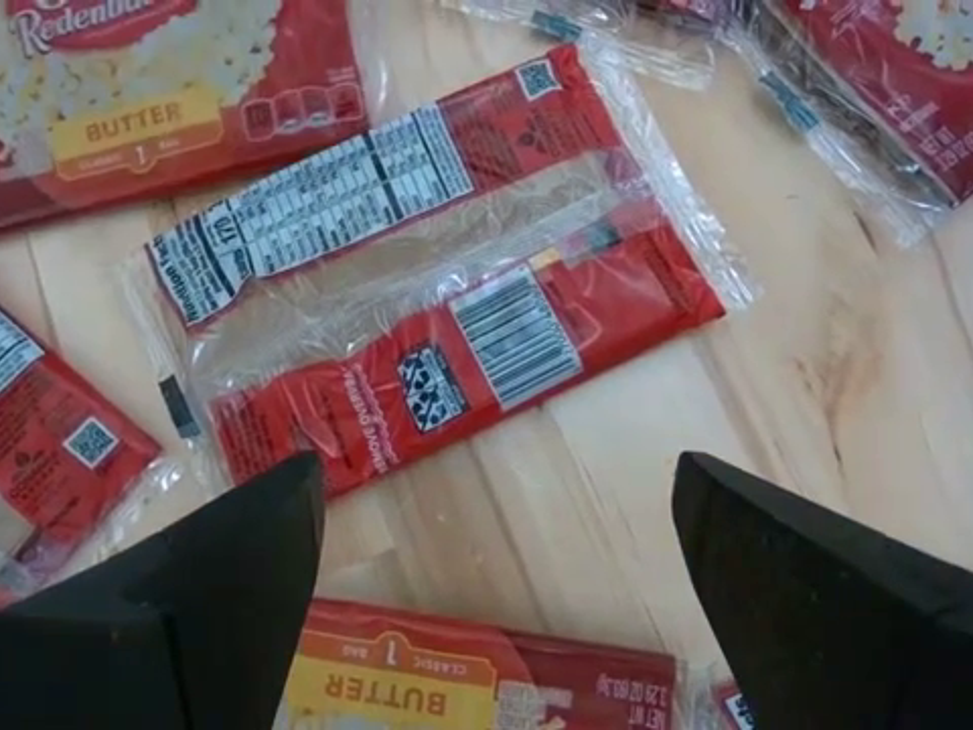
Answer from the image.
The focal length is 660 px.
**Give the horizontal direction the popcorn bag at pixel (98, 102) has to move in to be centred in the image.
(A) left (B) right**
B

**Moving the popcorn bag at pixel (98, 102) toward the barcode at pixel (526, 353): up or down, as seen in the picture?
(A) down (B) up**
A

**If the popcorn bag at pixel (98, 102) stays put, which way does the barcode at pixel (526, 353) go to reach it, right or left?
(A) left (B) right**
A

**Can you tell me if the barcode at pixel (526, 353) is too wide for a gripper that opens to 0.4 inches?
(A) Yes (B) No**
A

